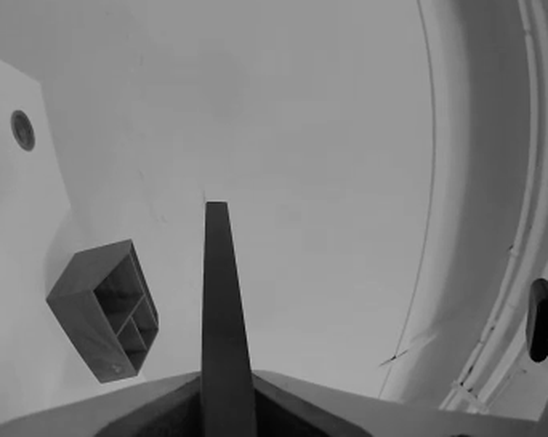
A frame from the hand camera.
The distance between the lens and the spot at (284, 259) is 0.836 meters.
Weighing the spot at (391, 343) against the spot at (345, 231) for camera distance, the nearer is the spot at (345, 231).
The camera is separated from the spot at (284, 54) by 0.667 meters.
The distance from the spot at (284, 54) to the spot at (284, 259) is 0.653 meters.
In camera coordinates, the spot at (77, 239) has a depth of 0.375 meters.
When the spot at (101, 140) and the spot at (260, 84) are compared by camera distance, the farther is the spot at (260, 84).
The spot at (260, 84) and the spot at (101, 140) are 0.459 meters apart.
